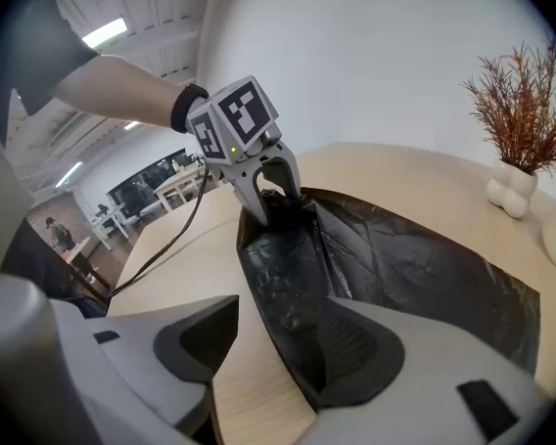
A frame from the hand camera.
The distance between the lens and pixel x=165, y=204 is 138.8 centimeters.
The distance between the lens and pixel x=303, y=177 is 40.7 centimeters.
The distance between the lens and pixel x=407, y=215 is 18.0 centimeters.
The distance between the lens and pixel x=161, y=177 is 330.9 centimeters.
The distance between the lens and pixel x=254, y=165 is 19.8 centimeters.
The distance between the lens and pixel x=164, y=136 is 315.2 centimeters.
